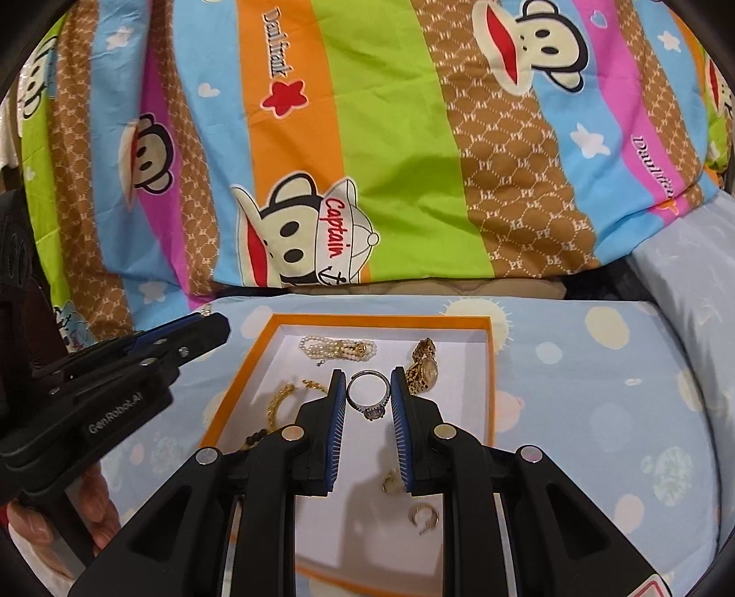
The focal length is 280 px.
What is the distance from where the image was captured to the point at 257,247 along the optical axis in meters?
0.393

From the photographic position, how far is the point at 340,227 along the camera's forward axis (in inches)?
14.75

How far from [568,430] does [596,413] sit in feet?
0.097

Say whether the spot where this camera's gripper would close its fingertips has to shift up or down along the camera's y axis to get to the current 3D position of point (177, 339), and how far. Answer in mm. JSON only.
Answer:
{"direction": "up", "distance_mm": 22}

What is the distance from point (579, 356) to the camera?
19.1 cm

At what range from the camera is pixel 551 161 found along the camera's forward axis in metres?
0.274

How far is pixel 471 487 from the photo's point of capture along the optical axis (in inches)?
2.16

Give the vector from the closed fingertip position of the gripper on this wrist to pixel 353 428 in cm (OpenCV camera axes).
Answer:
(-1.3, 5.5, 7.5)

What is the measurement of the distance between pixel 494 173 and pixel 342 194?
0.197m

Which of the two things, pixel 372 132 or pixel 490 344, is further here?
pixel 372 132

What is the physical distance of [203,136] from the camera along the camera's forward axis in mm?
323

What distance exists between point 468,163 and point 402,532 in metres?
0.370

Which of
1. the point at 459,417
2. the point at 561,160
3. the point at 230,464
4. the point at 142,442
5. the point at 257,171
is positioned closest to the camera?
the point at 230,464

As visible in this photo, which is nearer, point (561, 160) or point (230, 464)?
point (230, 464)

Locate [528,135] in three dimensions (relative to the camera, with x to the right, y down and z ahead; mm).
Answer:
(200, -219, 268)

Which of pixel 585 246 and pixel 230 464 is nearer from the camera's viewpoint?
pixel 230 464

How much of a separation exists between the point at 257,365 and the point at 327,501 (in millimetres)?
142

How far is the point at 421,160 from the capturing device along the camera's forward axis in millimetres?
309

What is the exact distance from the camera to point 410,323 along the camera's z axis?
24.0cm

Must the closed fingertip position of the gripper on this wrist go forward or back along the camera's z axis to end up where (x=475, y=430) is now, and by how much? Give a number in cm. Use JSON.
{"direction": "forward", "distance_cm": 5.0}

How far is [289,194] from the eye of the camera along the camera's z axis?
0.358 meters

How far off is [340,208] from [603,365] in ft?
1.162

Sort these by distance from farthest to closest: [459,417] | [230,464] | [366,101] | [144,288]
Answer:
[144,288] > [366,101] > [459,417] > [230,464]

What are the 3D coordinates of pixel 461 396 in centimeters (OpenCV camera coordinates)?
(7.0, 6.6, 20.3)

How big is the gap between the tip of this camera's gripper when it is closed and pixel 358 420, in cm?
9.4

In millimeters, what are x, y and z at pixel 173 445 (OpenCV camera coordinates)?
(-202, 141, 217)

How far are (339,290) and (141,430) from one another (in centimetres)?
32.1
